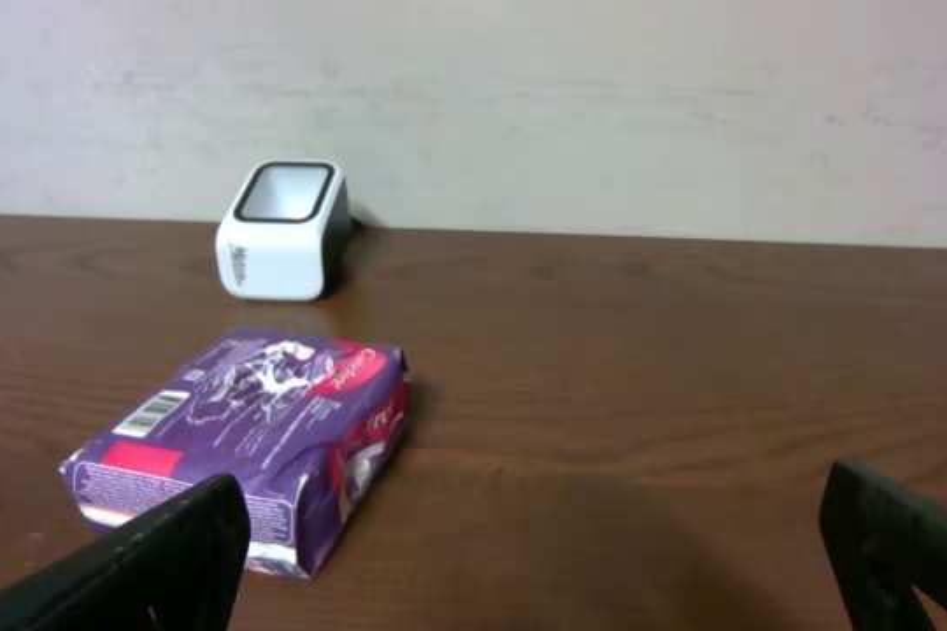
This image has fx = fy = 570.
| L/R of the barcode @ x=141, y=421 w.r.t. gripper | left |
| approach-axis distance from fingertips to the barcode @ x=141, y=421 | 14.9 cm |
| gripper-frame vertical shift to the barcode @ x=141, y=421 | 8.7 cm down |
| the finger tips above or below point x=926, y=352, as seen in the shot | below |
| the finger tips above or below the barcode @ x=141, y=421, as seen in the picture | below |
